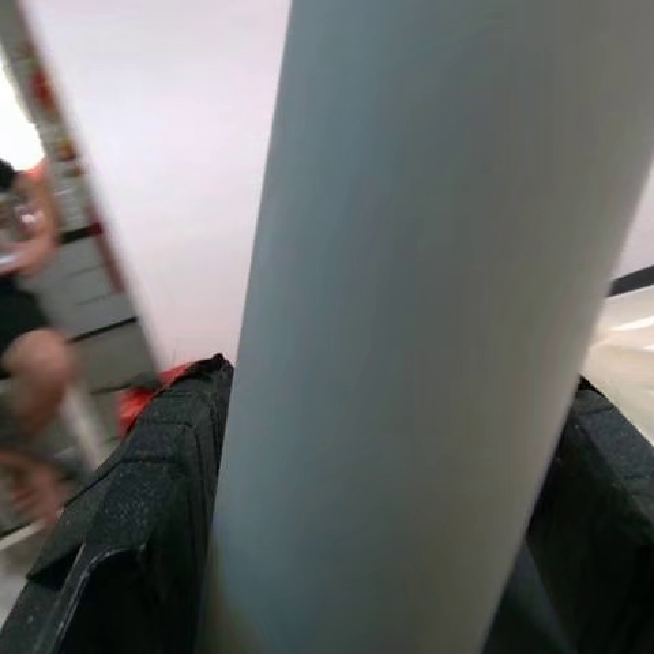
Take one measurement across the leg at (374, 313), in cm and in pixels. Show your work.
Physical size ~ 3.8 cm
Edges: (247, 294), (586, 347)
Size in pixels = sqrt((586 - 247)**2 + (347 - 294)**2) = 343 px
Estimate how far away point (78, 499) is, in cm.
6.5
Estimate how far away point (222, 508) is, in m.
0.07
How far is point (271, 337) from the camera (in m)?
0.06
